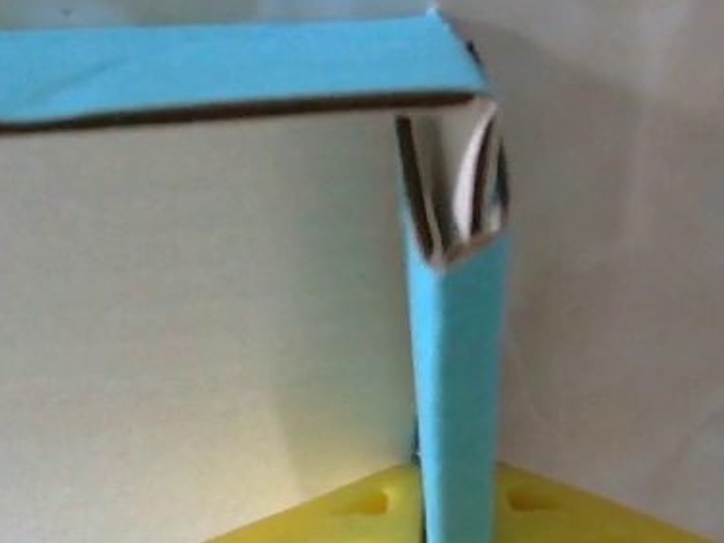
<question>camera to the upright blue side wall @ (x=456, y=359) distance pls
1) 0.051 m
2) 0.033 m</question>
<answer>1) 0.051 m</answer>
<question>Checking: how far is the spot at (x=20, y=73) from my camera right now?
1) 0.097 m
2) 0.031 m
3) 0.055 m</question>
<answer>3) 0.055 m</answer>
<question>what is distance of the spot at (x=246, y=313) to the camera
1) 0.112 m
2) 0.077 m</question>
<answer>2) 0.077 m</answer>
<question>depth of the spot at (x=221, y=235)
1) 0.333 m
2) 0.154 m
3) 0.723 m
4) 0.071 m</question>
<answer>4) 0.071 m</answer>
